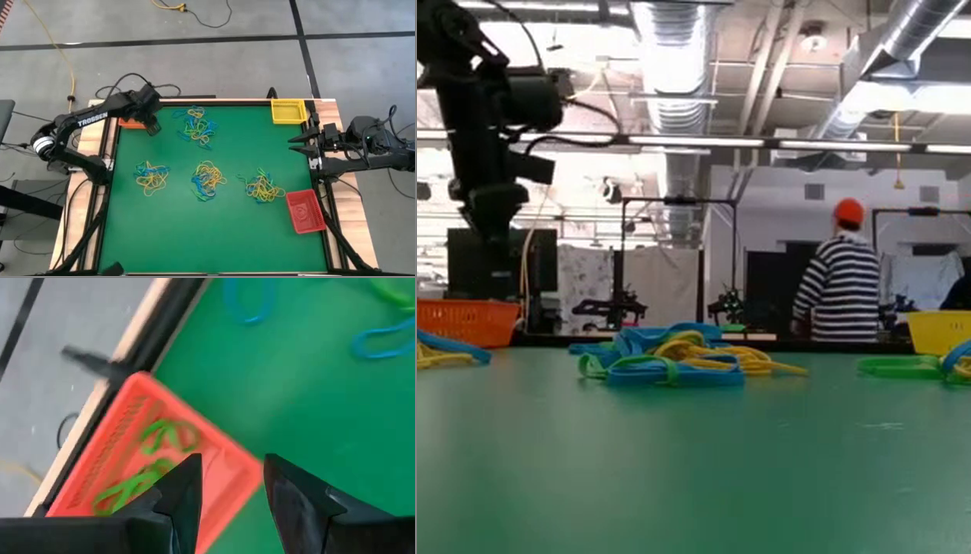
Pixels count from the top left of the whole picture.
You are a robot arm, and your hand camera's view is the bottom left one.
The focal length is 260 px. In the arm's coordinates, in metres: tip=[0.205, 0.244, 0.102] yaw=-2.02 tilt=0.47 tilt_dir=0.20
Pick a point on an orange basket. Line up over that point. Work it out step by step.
Orange basket: pixel (152, 466)
Spot straight below the gripper: (249, 455)
Error right in the picture: about -0.095 m
Error up in the picture: about -0.019 m
Picture right, in the arm's axes = (cos(yaw), sin(yaw)) = (cos(-2.02), sin(-2.02)) = (-0.434, -0.901)
Picture up, in the arm's axes = (-sin(yaw), cos(yaw)) = (0.901, -0.434)
Move = error right * picture right + error up * picture up = -0.095 * (-0.434, -0.901) + (-0.019) * (0.901, -0.434) = (0.024, 0.094) m
Target = tip + move = (0.205, 0.244) + (0.024, 0.094) = (0.229, 0.338) m
Distance to move = sqrt(0.024^2 + 0.094^2) = 0.097 m
Lined up already (within 0.02 m)? 0.097 >= 0.02, so no
